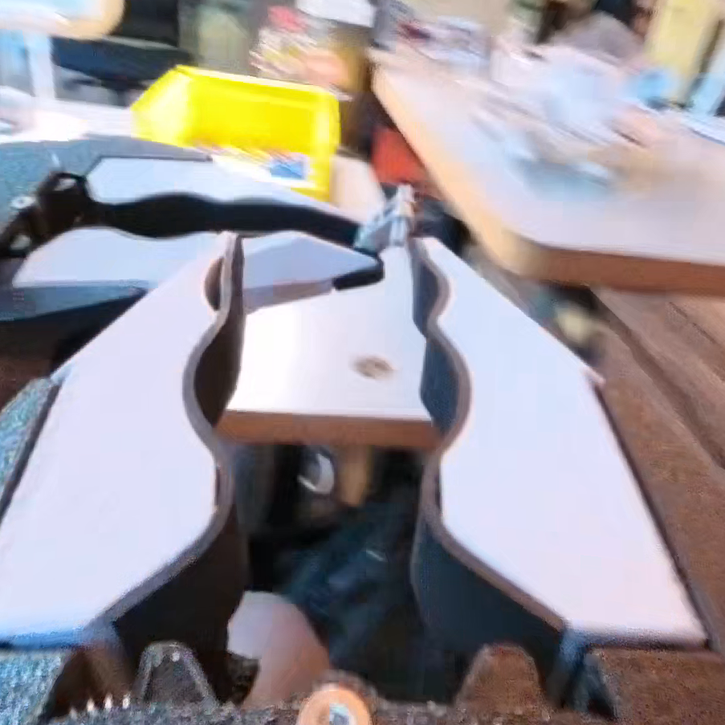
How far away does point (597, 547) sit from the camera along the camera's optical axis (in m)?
0.07

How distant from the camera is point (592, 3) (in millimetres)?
2158

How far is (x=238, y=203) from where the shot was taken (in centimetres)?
20.7

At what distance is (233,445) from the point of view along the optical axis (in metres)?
0.47

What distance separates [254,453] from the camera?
0.56 m

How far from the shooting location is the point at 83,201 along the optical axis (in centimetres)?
21.8

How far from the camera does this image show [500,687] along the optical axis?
0.06m

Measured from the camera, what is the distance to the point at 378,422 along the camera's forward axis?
49.3cm

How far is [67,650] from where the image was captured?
62mm

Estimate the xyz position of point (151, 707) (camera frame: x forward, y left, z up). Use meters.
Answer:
(0.055, 0.018, -0.028)
